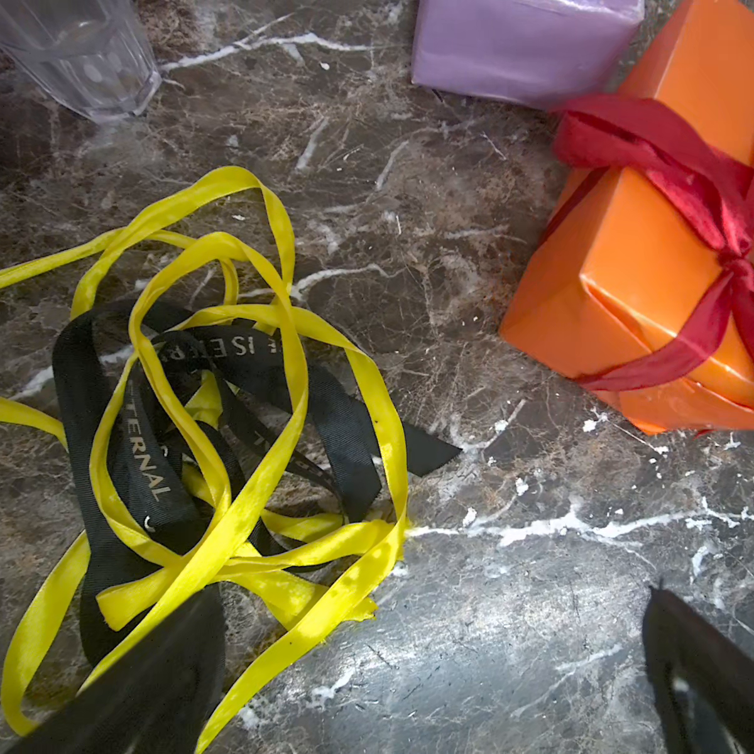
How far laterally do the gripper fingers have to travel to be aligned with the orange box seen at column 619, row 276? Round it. right 8 cm
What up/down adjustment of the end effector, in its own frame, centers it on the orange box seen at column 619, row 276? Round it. up 4 cm
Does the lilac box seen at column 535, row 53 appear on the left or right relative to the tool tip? right
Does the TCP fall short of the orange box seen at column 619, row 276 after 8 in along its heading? no
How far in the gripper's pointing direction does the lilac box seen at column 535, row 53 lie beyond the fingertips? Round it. 27 cm
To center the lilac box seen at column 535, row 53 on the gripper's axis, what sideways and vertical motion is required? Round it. right 7 cm, then up 14 cm
